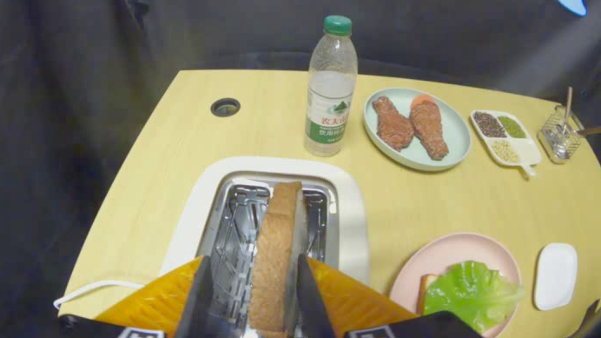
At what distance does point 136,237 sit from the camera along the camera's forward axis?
13.06 inches

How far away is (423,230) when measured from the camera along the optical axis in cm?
36.6

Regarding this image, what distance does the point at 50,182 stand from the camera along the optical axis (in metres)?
0.47

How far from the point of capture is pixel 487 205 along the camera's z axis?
1.289 ft

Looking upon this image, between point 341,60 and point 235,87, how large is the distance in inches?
13.55

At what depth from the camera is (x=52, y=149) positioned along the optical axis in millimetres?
458

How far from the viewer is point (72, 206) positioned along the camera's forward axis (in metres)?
0.54

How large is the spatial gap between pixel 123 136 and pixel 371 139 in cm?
63.1

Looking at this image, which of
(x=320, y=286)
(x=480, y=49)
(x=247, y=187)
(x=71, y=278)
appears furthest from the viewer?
(x=480, y=49)

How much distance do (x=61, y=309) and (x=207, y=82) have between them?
1.990 feet

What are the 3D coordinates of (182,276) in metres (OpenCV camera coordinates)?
(-0.052, 0.058, 0.114)

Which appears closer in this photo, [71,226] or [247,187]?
[247,187]

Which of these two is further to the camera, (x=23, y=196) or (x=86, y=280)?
(x=23, y=196)

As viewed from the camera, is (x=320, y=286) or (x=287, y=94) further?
(x=287, y=94)

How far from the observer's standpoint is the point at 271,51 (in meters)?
0.69

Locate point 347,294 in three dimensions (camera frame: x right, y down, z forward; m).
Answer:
(0.021, 0.059, 0.105)

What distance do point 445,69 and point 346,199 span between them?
735mm

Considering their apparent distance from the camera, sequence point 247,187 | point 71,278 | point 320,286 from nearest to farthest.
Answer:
1. point 320,286
2. point 247,187
3. point 71,278

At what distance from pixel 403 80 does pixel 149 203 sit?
626 millimetres

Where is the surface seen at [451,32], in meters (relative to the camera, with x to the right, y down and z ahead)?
(0.429, -0.408, 0.615)

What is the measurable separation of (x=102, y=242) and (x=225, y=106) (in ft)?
1.24

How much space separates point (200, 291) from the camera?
0.10m

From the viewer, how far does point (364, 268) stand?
0.17 metres
